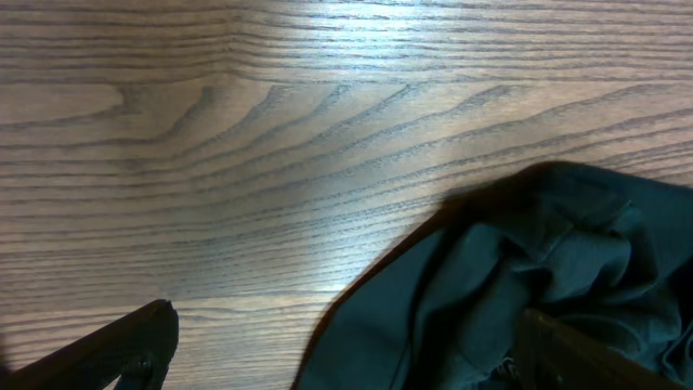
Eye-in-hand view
Tell me if the tool tip is pointed at the black cloth near (569, 247) with no more than 0.05 m of miss. Yes or no?
Answer: No.
How far ahead of the fingertips, along the approach axis, is the black cloth near (569, 247)? I need it in metres.
Answer: 0.066
